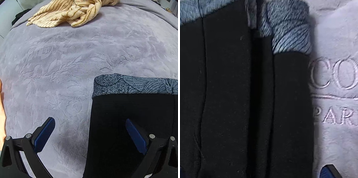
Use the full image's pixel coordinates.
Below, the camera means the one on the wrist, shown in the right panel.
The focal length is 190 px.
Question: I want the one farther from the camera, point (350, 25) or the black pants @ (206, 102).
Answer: point (350, 25)

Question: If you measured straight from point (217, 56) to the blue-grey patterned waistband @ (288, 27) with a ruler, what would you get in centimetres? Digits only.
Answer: 6.0

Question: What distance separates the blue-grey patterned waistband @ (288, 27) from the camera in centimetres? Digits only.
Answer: 15.1

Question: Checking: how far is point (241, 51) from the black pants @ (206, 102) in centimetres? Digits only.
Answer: 4.7

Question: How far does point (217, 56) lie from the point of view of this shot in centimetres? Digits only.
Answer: 14.5

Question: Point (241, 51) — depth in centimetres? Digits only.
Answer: 13.9

